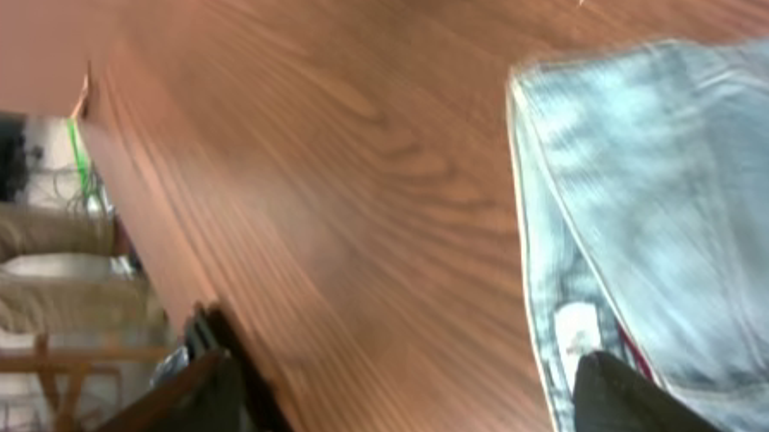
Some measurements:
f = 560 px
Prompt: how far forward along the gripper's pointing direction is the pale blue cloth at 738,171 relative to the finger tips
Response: Approx. 0.129 meters.

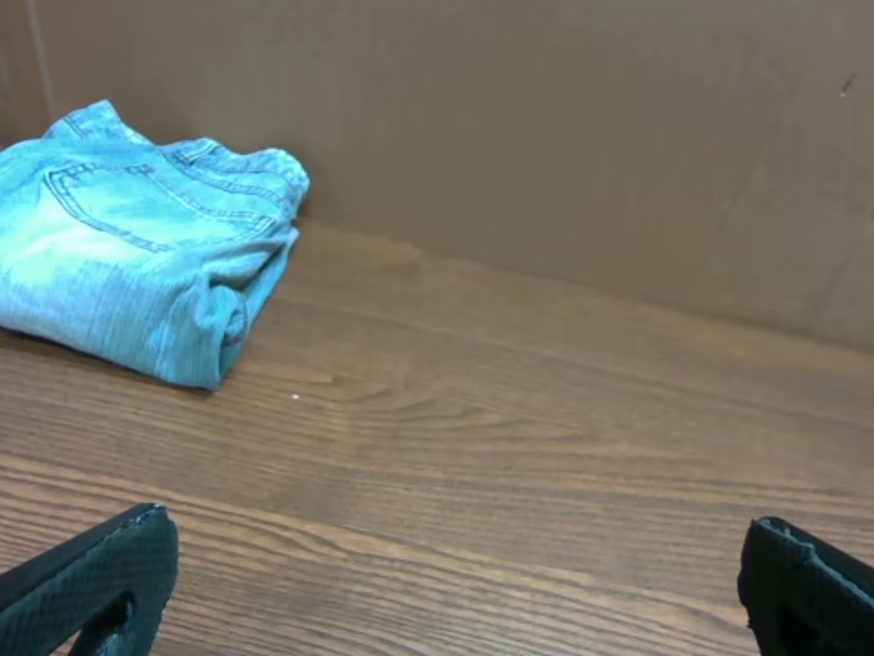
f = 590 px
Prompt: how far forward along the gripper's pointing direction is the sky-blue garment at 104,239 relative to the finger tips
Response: Approx. 0.283 meters.

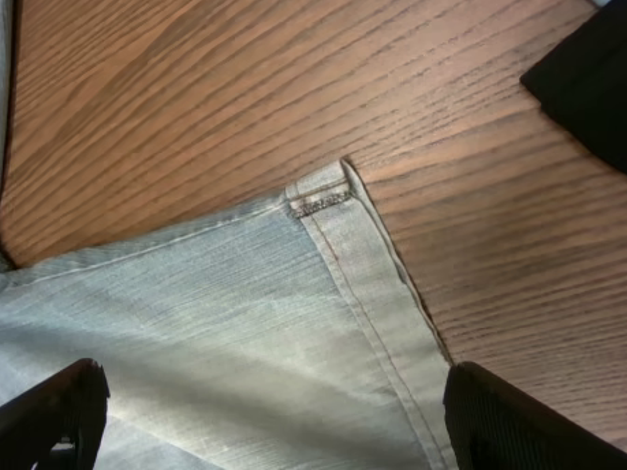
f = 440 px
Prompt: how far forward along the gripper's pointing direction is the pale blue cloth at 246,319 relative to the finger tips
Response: Approx. 0.152 meters.

